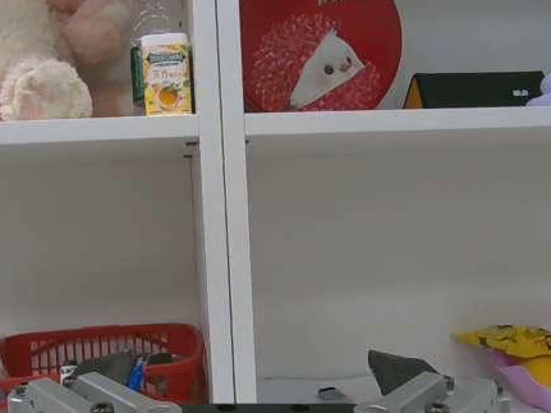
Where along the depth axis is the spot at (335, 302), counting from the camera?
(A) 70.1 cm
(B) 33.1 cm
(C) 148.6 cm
(A) 70.1 cm
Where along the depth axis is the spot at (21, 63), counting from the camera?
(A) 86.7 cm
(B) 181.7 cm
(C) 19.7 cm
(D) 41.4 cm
(D) 41.4 cm
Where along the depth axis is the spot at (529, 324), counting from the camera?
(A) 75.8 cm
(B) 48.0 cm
(A) 75.8 cm
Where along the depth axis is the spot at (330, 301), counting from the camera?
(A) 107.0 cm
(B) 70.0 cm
(B) 70.0 cm
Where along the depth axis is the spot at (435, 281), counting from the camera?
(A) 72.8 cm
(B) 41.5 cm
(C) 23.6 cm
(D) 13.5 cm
(A) 72.8 cm
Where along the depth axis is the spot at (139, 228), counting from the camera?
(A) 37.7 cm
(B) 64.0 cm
(B) 64.0 cm
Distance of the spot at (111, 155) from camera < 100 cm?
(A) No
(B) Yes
(B) Yes
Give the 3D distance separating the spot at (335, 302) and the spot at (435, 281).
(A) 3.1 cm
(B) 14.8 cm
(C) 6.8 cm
(B) 14.8 cm
